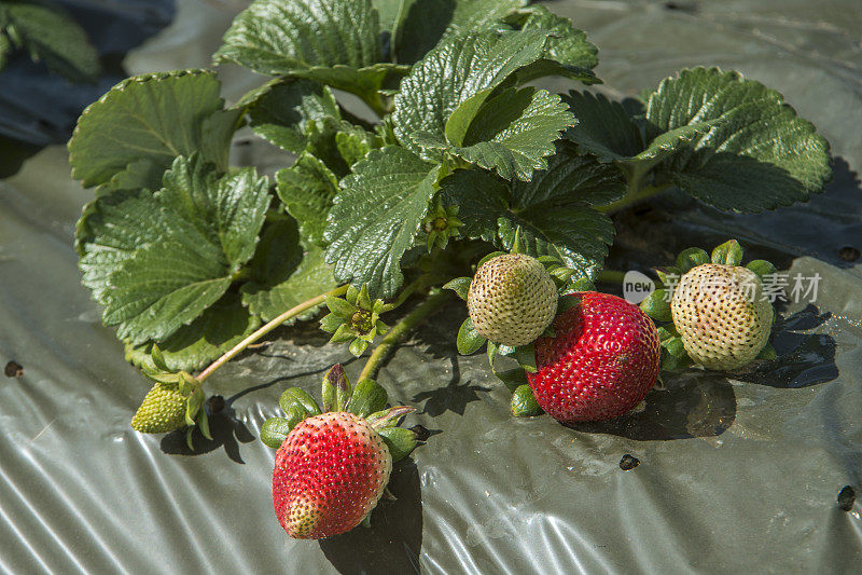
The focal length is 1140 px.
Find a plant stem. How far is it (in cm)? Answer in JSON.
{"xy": [267, 330], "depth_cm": 33.4}
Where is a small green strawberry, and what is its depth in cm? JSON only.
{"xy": [712, 310], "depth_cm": 29.3}
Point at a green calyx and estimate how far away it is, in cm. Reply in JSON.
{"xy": [347, 401], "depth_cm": 30.1}
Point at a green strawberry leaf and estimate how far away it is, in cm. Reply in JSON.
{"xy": [171, 247], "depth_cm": 35.7}
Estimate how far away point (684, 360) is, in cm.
30.5
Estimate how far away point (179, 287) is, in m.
0.354
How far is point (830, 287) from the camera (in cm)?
33.5
